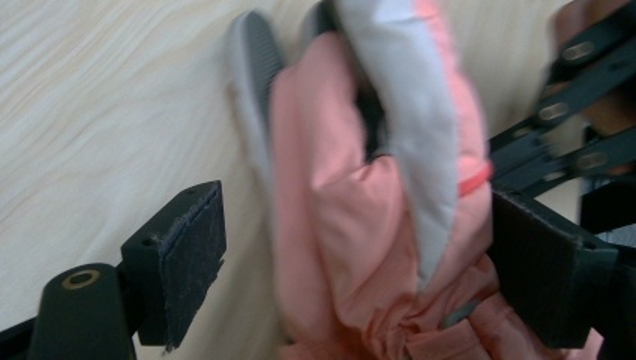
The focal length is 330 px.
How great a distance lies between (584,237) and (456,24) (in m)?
0.213

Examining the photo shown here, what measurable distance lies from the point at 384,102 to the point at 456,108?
0.018 metres

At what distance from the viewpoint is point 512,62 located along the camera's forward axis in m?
0.236

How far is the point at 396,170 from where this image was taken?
0.084 meters

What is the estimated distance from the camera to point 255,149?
13.7 cm

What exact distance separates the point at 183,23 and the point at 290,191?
0.415 ft

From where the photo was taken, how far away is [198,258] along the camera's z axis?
0.271 ft

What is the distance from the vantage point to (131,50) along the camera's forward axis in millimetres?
155

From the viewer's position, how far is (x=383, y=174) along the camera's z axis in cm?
8.3

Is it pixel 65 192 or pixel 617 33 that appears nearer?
pixel 617 33

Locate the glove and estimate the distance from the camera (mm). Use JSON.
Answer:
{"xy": [353, 225], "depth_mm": 84}

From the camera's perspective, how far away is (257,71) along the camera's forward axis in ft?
0.457

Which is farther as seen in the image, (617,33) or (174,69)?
(174,69)

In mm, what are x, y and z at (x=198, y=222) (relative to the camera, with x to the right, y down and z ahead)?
(-30, 11, 82)

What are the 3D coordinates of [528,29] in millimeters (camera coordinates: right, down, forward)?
(166, -119, 255)

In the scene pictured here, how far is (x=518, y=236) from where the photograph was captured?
0.078 metres

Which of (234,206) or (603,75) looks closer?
(603,75)

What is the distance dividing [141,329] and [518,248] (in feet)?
0.286
